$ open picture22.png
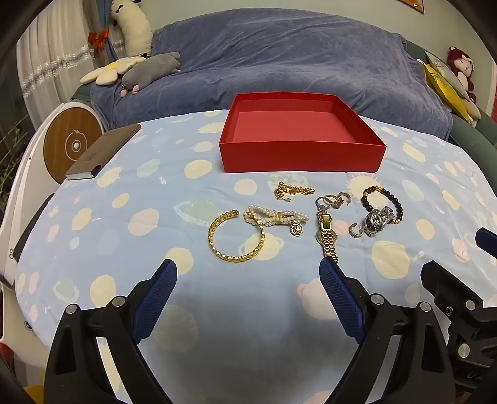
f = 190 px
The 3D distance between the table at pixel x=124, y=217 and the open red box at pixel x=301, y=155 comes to 26 cm.
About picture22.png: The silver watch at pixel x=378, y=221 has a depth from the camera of 18 cm.
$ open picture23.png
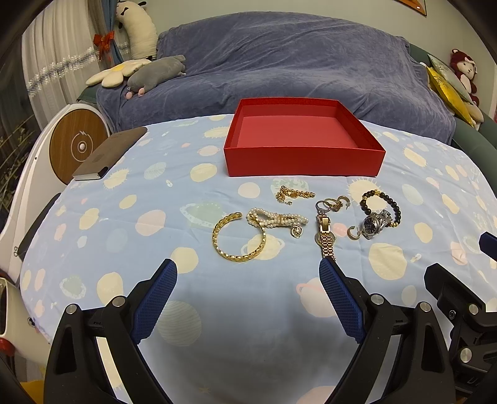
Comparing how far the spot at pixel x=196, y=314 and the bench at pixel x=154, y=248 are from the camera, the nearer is the spot at pixel x=196, y=314.
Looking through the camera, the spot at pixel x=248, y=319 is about 15 cm away.
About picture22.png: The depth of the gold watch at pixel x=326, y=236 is 18 cm.
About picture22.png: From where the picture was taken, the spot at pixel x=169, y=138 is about 36 cm away.
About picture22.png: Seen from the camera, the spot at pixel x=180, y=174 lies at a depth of 28 cm.
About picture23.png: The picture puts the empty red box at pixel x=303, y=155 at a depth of 24 cm.
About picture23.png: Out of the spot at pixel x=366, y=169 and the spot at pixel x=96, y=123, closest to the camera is the spot at pixel x=366, y=169.
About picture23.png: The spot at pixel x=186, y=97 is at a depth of 81 cm.
